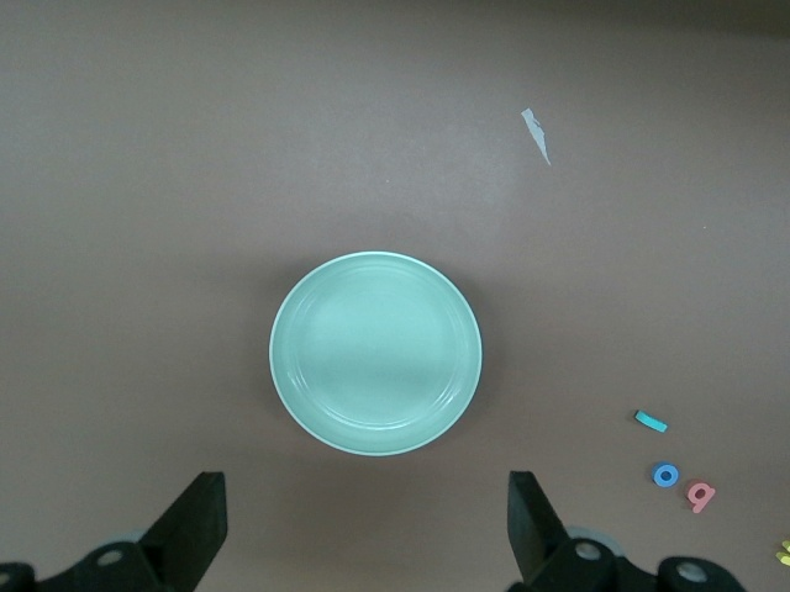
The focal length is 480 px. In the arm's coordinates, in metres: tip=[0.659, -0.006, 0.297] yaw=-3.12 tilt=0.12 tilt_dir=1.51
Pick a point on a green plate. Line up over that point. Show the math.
Green plate: at (377, 350)
Where the gripper would land: (390, 303)
Error right in the image ≈ -0.014 m
Error up in the image ≈ -0.047 m
Image right, in the arm's axes = (cos(yaw), sin(yaw)) = (cos(-3.12), sin(-3.12)) = (-1.000, -0.022)
Image up, in the arm's axes = (-sin(yaw), cos(yaw)) = (0.022, -1.000)
Move = error right × image right + error up × image up = -0.014 × (-1.000, -0.022) + (-0.047) × (0.022, -1.000) = (0.013, 0.047) m
New position = tip + move = (0.659, -0.006) + (0.013, 0.047) = (0.672, 0.041) m
Length of the move = √(0.013² + 0.047²) = 0.049 m
Already lined up (within 0.02 m)? 0.049 ≥ 0.02, so no
